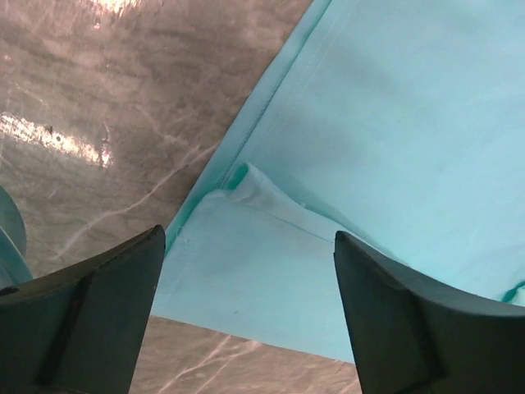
The fingertips would come level with the teal-green cloth at 380,130 after a forward move of 9.3 centimetres.
In the left-right direction, the teal-green cloth at 380,130 is displaced from the claw by 8.5 centimetres right.
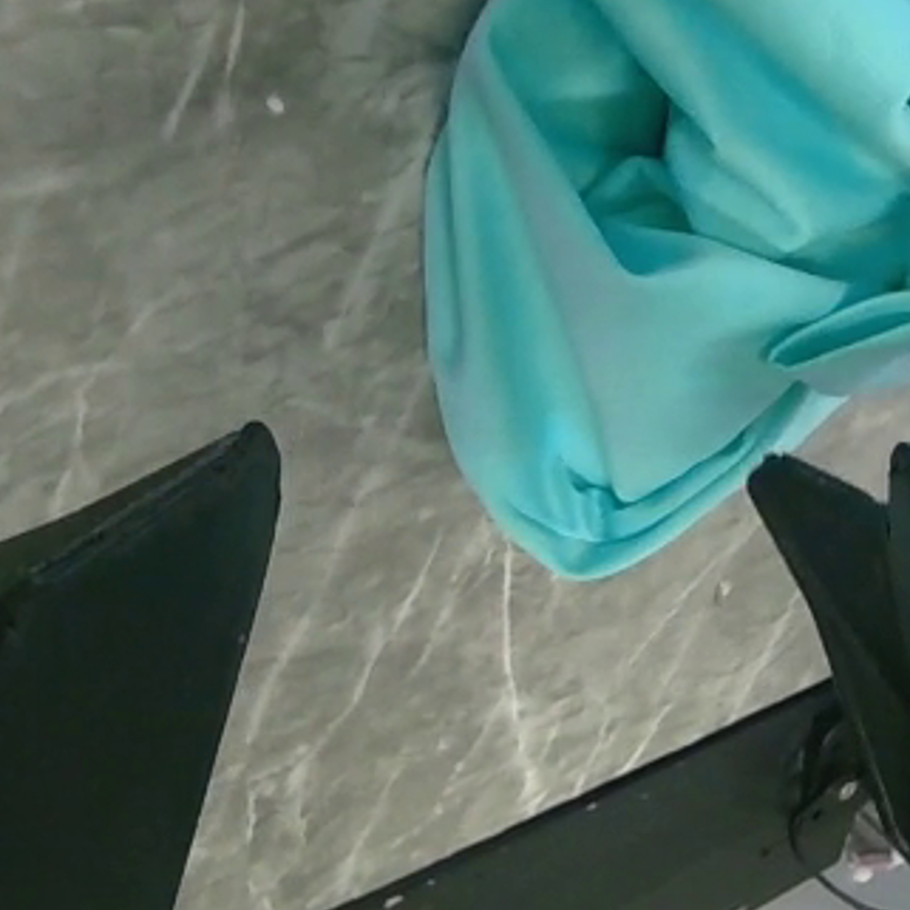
The fingertips would come level with the teal-green cloth at 837,69 after a forward move of 8.4 centimetres.
In the left-right direction, the teal-green cloth at 837,69 is displaced from the claw by 4.4 centimetres right.
